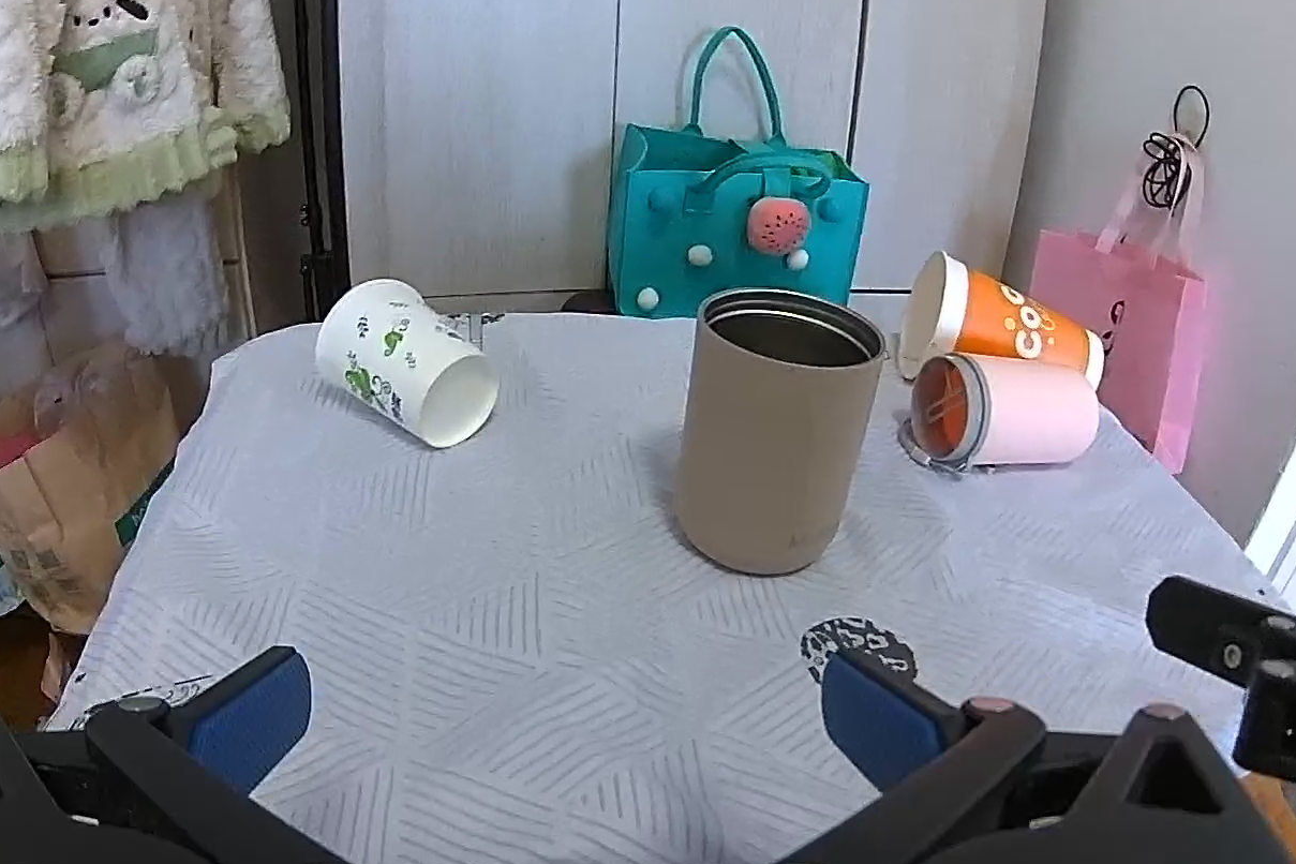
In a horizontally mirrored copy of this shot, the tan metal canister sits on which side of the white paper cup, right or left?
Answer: left
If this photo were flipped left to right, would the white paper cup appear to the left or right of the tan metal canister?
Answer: right
